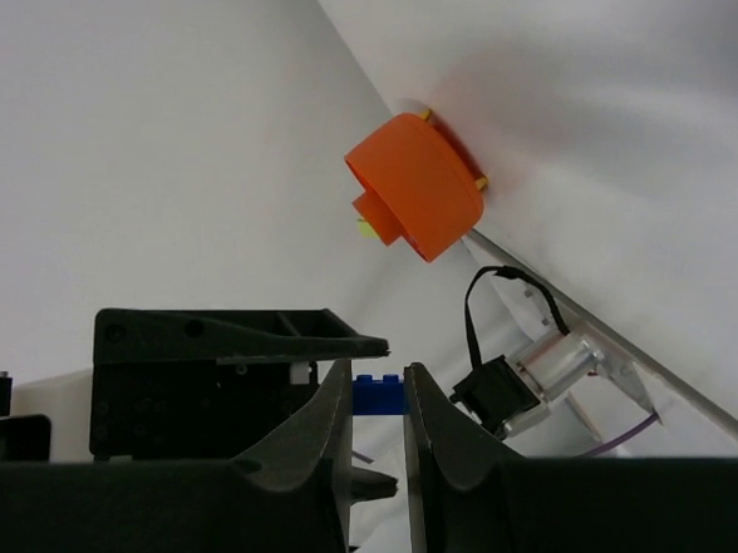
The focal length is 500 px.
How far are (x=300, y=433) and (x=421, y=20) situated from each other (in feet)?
1.164

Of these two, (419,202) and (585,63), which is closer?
(585,63)

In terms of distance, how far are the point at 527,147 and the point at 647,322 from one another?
0.169 m

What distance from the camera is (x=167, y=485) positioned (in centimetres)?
3.2

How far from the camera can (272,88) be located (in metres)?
0.703

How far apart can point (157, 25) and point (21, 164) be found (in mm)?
253

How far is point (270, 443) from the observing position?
82 mm

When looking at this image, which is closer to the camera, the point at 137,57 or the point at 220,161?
the point at 137,57

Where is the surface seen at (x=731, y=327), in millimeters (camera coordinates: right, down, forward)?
(206, 29, 269)

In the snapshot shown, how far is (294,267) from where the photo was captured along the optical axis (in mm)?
812

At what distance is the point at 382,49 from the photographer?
1.651 feet

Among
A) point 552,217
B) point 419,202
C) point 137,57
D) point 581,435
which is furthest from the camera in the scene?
point 581,435

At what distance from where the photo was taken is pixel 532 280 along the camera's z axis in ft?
1.865

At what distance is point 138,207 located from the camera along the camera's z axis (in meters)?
0.718

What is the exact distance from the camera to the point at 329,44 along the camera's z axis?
69.7 centimetres

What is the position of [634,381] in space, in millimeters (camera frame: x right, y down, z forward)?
(270, 107, 485)

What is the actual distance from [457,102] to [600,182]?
16.7 centimetres

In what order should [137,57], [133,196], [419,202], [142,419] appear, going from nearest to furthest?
[142,419] → [419,202] → [137,57] → [133,196]

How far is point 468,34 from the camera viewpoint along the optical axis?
30.9 cm

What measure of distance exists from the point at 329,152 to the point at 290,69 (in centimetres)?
12.7

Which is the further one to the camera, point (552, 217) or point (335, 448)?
point (552, 217)

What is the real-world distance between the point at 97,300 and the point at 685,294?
753mm

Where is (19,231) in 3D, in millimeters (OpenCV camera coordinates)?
(-477, -62, 691)
